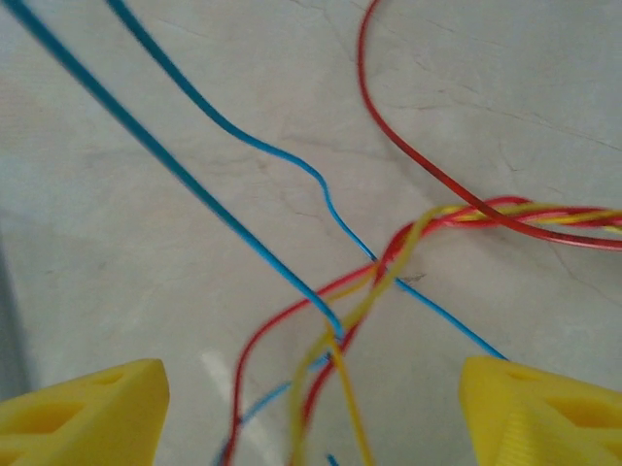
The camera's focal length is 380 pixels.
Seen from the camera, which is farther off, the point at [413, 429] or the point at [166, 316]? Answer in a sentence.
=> The point at [166, 316], it's more distant.
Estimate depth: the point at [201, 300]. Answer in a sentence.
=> That's 17.0 cm.
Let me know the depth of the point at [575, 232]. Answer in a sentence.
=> I'd say 13.1 cm.
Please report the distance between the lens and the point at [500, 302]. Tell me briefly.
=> Depth: 13.1 cm.
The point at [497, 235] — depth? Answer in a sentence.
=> Its depth is about 14.0 cm.
